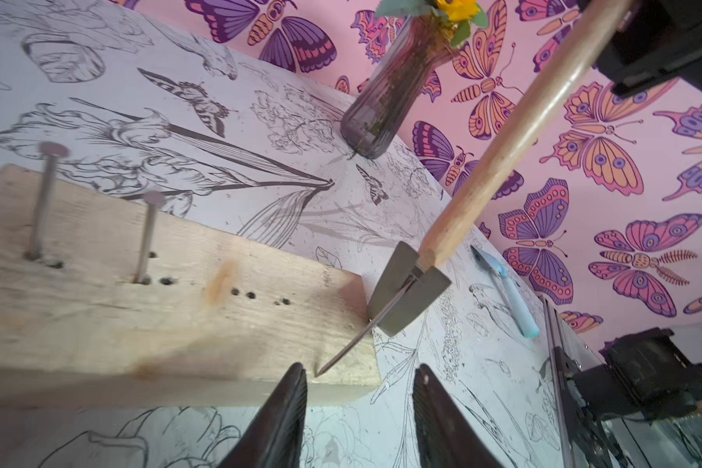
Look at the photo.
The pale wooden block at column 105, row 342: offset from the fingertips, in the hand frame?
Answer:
Left: 10.0 cm, up: 0.5 cm, forward: 1.0 cm.
